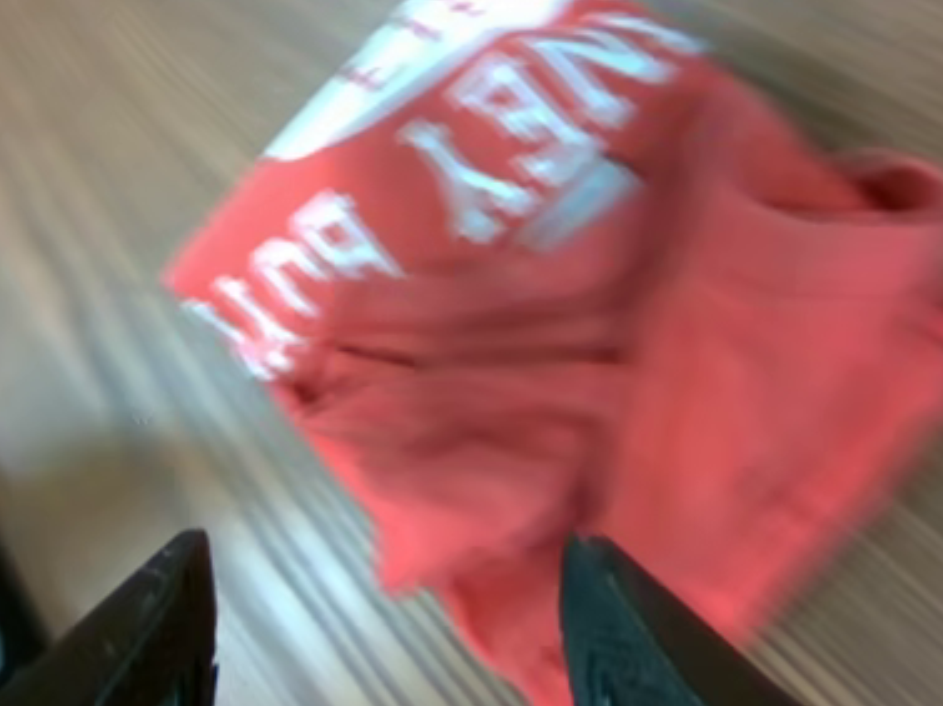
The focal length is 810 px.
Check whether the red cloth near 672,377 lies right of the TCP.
yes

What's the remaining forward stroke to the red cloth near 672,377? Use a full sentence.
The forward distance from the fingertips along the gripper's pointing direction to the red cloth near 672,377 is 11.6 centimetres.

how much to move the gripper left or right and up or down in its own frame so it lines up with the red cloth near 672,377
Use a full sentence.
Aligning the claw with the red cloth near 672,377 in gripper coordinates takes 7.1 centimetres right and 4.5 centimetres down.

